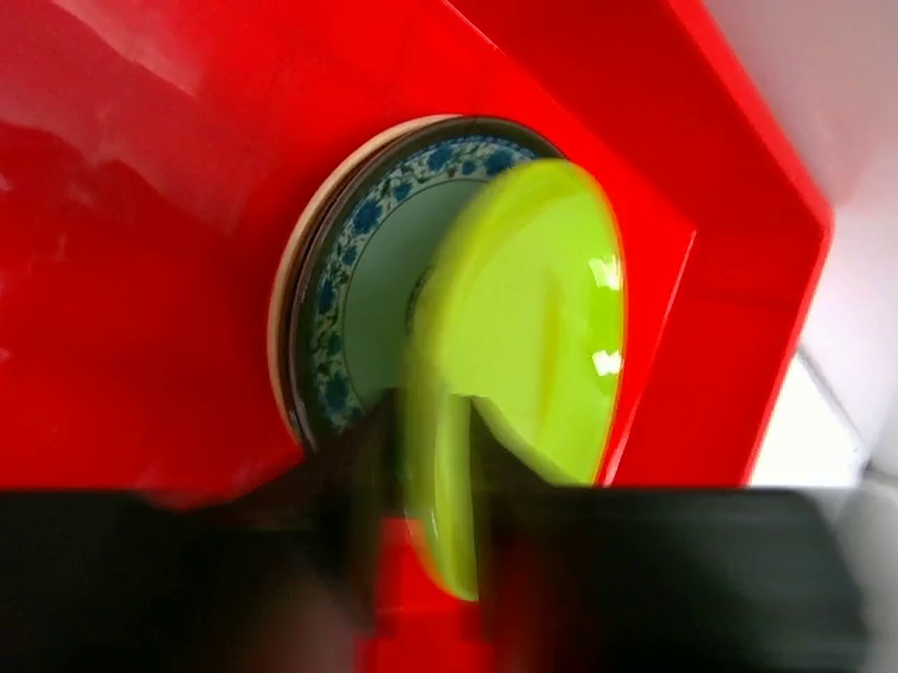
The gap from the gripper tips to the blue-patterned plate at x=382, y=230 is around 5.7 cm.
